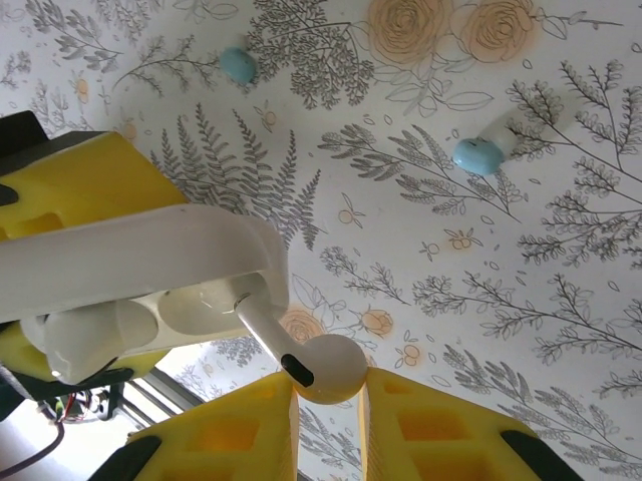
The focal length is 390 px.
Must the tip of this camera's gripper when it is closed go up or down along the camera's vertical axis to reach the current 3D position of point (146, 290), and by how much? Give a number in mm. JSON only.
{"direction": "up", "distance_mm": 28}

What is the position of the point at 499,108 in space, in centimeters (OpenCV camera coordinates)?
(8.0, -6.0, 17.7)

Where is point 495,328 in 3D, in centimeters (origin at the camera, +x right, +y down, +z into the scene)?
(8.9, 4.6, 20.3)

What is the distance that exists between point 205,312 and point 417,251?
0.146 m

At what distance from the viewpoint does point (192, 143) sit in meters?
0.265

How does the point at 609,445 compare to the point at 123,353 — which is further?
the point at 609,445

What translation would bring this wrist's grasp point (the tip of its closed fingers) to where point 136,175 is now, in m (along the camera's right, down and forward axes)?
(-0.050, -0.052, 0.008)

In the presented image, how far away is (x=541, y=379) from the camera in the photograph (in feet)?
0.652

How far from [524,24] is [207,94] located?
18.0cm

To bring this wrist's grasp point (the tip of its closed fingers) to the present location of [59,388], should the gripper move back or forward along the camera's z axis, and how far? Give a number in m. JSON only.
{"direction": "forward", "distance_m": 0.024}

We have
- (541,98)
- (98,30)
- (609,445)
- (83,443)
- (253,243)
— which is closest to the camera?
(253,243)

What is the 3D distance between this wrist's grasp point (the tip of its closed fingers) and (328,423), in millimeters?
201

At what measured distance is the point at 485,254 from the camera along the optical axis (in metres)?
0.196

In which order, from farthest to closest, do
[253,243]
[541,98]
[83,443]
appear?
[83,443], [541,98], [253,243]

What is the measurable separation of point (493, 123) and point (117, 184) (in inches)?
6.26

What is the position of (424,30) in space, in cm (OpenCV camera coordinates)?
(4.8, -9.9, 18.3)

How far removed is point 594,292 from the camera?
17.8 cm

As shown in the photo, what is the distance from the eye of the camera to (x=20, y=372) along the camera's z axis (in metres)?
0.113

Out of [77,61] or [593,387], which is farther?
[77,61]

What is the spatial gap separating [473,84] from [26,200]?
17.6 cm

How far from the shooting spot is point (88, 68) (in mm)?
292

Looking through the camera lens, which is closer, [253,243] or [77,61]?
[253,243]

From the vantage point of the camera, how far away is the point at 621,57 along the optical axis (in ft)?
0.505

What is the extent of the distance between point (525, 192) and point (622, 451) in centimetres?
13.6

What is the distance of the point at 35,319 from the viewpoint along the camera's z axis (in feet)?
0.277

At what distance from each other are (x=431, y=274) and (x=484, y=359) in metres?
0.054

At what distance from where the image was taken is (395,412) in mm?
70
